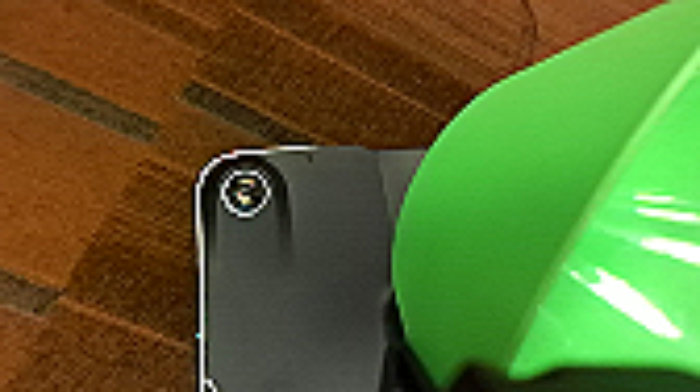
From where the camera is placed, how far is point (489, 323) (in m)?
0.089

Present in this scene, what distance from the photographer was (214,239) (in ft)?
1.381

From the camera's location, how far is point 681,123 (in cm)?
14.8

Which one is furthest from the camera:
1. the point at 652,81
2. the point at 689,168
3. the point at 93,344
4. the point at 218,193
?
the point at 93,344

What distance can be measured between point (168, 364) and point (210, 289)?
0.324 metres

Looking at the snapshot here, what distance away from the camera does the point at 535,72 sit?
120 mm

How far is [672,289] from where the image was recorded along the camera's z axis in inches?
6.33

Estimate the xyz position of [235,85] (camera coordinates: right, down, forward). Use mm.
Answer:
(-227, -220, 751)

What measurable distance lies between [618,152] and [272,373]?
39.7 cm

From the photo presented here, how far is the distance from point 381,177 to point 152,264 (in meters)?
0.440

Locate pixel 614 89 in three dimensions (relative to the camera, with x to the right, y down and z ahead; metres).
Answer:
(0.061, -0.024, 0.086)

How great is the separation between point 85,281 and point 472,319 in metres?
0.713

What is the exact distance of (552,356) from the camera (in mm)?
164

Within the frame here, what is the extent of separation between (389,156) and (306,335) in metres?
0.242

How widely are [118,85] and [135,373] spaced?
50.3cm

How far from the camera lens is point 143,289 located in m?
0.640

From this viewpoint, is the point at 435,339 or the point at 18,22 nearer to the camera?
the point at 435,339

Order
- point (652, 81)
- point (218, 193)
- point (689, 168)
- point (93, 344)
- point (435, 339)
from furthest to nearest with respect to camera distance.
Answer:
point (93, 344)
point (218, 193)
point (689, 168)
point (435, 339)
point (652, 81)

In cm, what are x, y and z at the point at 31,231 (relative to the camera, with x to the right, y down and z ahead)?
(-52.0, 5.7, 61.7)

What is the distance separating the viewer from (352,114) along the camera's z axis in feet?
2.647

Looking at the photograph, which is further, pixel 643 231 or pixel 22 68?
pixel 22 68

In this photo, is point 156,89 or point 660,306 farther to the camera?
point 156,89

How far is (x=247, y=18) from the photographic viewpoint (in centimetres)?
78.3
